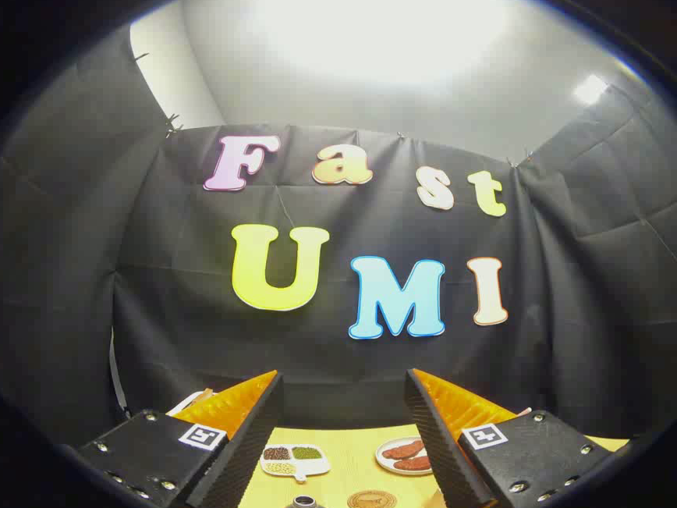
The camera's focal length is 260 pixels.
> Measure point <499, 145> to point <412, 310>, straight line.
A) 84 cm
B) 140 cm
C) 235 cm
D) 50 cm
B
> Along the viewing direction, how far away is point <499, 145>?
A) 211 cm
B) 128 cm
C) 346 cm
B
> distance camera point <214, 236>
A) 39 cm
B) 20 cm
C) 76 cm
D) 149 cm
C
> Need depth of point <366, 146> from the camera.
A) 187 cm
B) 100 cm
B
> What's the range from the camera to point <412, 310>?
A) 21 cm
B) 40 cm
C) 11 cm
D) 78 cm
D
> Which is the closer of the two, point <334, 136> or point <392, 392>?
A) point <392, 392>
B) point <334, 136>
A
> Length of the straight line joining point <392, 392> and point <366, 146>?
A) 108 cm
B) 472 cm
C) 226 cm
A
